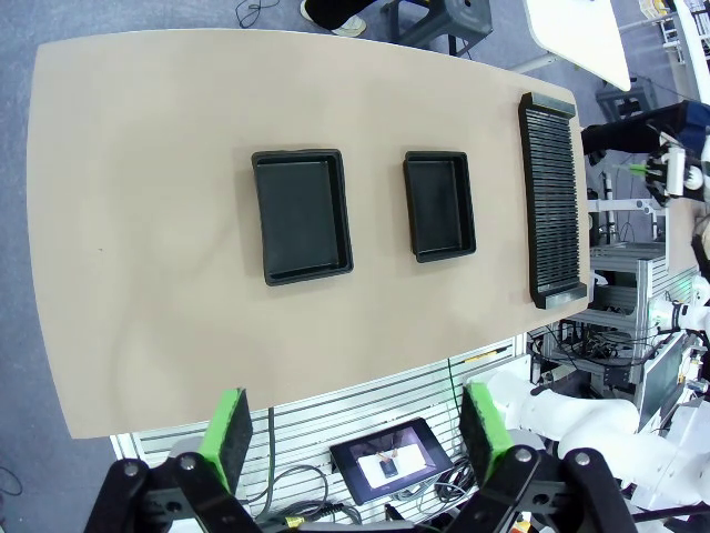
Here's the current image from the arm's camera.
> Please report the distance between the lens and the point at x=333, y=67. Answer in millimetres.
Roughly 602 millimetres
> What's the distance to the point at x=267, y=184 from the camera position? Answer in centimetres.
Roughly 57.3 centimetres
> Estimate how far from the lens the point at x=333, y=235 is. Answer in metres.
Roughly 0.626 metres
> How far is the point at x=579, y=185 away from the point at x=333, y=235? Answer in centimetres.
Roughly 70.0 centimetres
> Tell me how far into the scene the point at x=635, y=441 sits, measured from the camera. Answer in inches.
Roughly 23.4 inches
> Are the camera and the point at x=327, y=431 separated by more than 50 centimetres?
Yep
